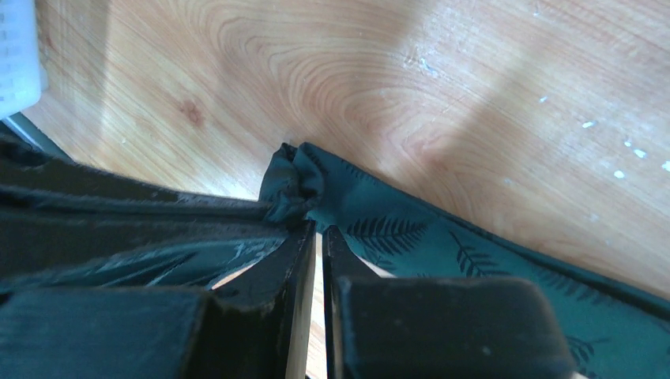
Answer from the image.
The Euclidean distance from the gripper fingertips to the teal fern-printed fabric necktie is 3.7 cm.
